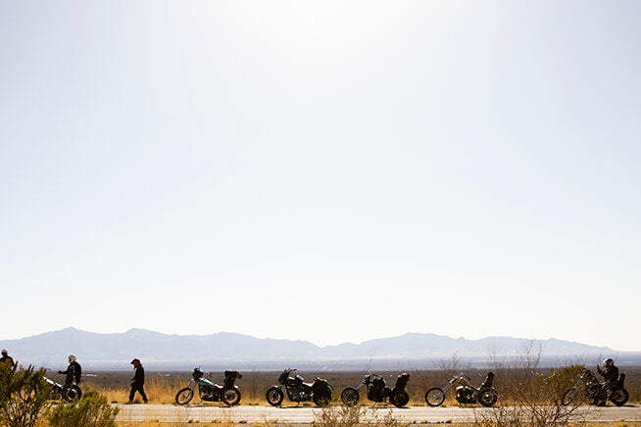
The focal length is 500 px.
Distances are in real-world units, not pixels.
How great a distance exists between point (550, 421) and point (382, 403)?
13.2 metres

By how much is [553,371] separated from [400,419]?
5.97 m

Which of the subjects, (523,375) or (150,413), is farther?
(150,413)

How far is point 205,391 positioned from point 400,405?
338 inches

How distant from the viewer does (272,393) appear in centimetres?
2186

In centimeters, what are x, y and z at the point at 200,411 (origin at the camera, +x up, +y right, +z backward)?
(-720, -430, -1679)

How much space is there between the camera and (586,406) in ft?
64.1

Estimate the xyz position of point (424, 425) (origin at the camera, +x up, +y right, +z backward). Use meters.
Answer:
(-6.18, 2.95, -13.75)

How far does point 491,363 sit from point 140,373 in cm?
1541

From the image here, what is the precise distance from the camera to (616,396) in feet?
69.3

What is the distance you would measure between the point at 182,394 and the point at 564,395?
16545mm

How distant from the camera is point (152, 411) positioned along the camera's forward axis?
16.4 m

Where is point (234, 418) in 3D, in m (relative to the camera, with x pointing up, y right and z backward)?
(-6.57, -2.72, -14.86)

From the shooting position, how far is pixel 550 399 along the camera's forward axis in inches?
374

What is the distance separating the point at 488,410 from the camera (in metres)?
11.6

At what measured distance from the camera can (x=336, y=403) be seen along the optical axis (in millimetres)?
9584

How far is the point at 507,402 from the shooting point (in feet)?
31.8

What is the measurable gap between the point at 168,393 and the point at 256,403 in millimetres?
4532

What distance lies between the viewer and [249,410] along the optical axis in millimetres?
18104
